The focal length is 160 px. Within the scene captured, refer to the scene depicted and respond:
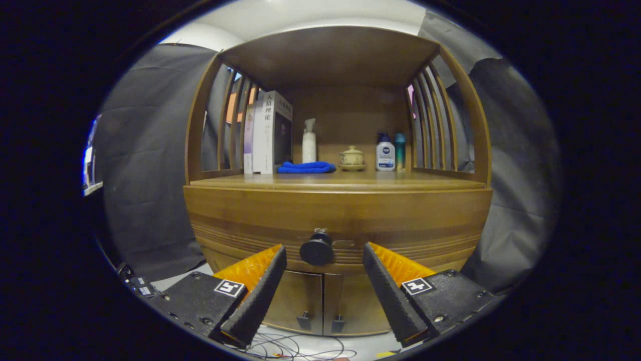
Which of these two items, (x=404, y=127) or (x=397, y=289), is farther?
(x=404, y=127)

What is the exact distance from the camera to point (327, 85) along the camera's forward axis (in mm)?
495

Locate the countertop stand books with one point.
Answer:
(268, 133)

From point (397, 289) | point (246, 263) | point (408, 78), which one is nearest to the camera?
point (397, 289)

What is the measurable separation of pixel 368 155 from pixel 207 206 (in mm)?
487

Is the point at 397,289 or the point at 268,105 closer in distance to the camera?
the point at 397,289

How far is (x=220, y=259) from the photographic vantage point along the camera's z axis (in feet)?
0.76

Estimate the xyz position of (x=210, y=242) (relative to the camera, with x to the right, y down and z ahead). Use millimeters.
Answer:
(-220, 132, 227)

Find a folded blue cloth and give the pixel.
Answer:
[306,167]

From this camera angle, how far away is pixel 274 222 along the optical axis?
201 mm

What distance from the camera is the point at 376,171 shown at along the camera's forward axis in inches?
19.65

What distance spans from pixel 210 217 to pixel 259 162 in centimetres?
23.0

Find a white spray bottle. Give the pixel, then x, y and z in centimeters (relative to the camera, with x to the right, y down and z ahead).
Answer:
(309,143), at (-5.0, -14.3, 49.1)

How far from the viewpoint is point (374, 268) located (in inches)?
4.19

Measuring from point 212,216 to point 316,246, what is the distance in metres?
0.19

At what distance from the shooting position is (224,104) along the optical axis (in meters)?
0.30

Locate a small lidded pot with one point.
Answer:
(351, 158)

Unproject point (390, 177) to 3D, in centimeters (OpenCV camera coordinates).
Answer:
(12.8, -1.3, 29.9)

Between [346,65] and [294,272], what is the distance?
593 millimetres

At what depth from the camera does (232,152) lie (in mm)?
375

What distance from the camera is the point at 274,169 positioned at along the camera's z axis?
407 millimetres

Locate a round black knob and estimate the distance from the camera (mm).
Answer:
[316, 250], 158 mm
